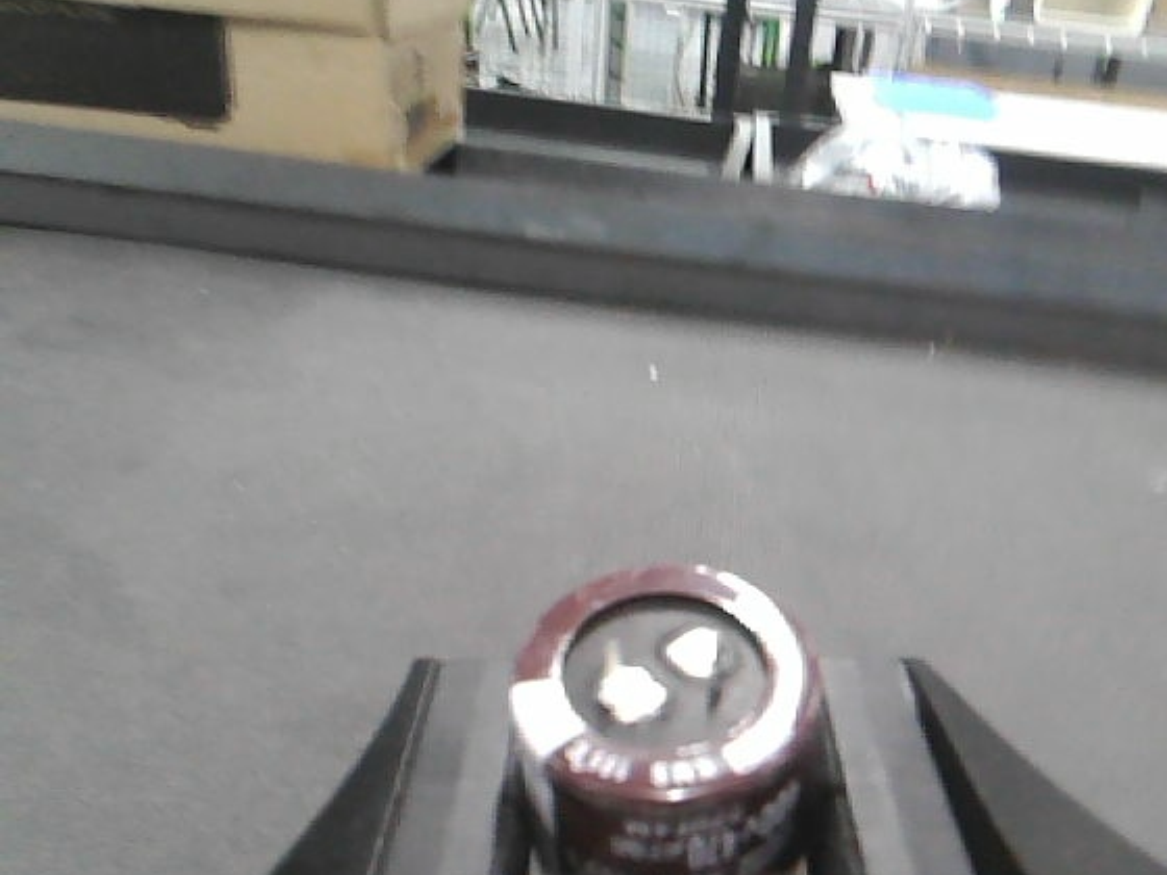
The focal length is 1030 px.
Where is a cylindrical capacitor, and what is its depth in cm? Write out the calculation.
Pixel: (663, 790)
Edge pixels: (517, 777), (826, 777)
Span in pixels = 826 - 517 = 309 px
Actual span ≈ 2.9 cm
Depth = focal length · actual span / span in pixels = 1030 · 2.9 / 309 = 9.7 cm
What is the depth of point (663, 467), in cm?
59.6
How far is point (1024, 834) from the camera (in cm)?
8.2
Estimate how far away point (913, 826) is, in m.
0.090
